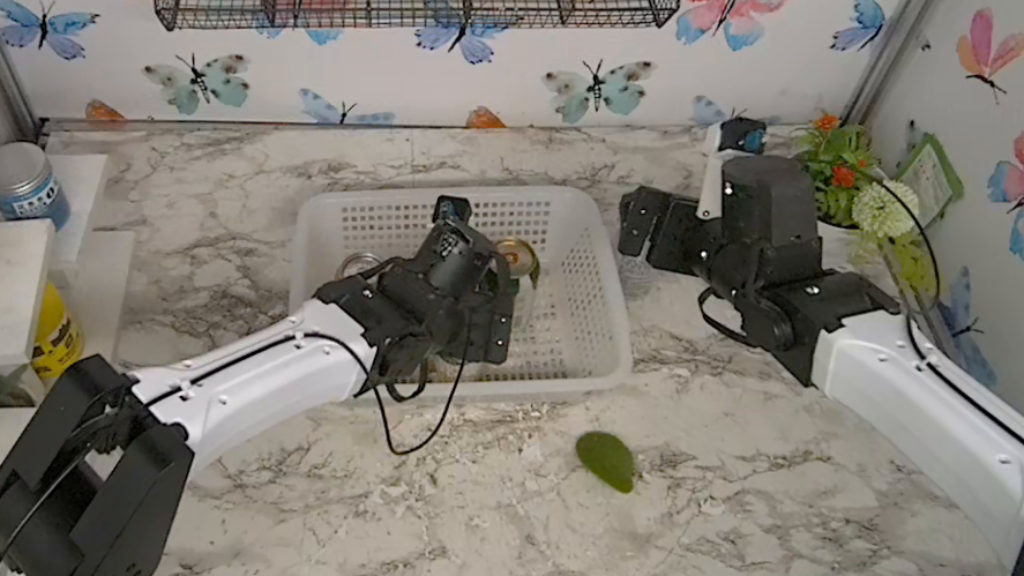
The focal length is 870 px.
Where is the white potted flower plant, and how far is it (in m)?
(854, 202), 0.962 m
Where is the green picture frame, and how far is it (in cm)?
(931, 170), 110.4 cm
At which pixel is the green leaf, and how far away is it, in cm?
(611, 462), 91.1 cm
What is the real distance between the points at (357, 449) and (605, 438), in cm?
26.6
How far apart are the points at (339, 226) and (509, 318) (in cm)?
29.7
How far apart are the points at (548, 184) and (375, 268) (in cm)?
52.0
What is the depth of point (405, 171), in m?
1.183
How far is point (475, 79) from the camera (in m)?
1.190
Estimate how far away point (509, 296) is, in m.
0.820
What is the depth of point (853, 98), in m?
1.225
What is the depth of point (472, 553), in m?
0.862
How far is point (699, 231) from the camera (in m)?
0.761
